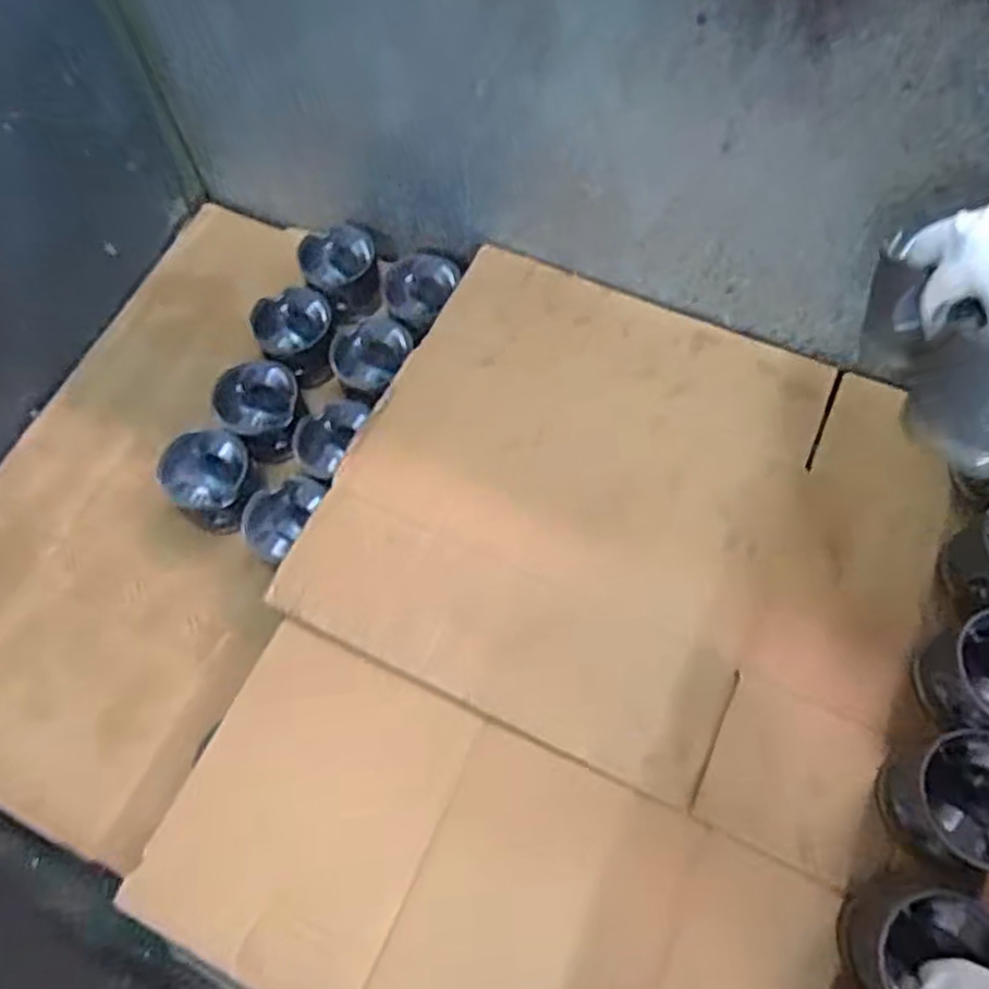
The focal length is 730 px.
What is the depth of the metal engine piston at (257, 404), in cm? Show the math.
Edge pixels: (260, 359), (260, 461)
Real size ≈ 11.1 cm
Apparent size = 461 − 359 = 102 px
Distance = focal length × real size / apparent size = 730 × 11.1 / 102 = 79.4 cm
